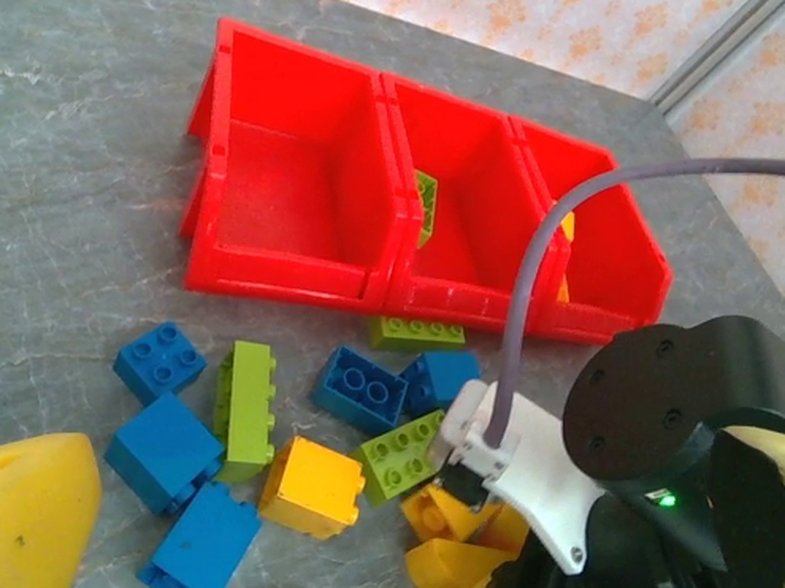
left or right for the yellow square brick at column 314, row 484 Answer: Left
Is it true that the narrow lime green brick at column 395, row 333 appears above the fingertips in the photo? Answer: Yes
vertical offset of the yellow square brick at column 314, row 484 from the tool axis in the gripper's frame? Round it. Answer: Down 17 cm
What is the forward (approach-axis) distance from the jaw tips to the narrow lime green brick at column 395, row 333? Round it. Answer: 26 cm
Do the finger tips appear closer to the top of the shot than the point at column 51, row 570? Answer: Yes
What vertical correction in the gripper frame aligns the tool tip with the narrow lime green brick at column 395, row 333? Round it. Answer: Down 16 cm
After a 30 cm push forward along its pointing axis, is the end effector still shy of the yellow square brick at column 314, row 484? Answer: No
